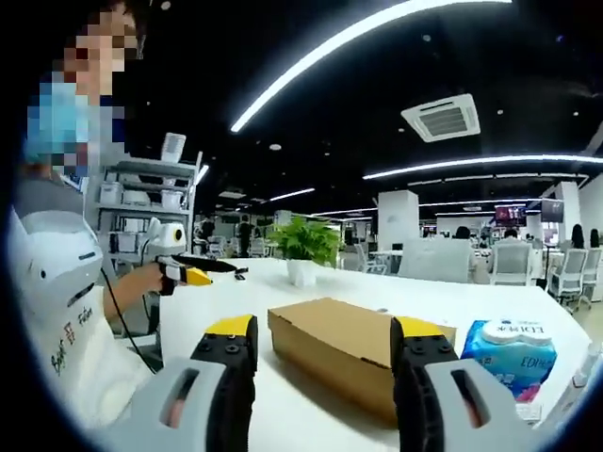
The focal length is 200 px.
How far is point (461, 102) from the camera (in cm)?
141.8
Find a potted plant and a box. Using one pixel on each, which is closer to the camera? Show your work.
Potted plant: pixel (306, 244), depth ≈ 89.2 cm
Box: pixel (335, 339), depth ≈ 24.2 cm
Depths: 24.2 < 89.2
Answer: box
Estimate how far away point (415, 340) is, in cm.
7.6
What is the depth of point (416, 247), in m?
1.148
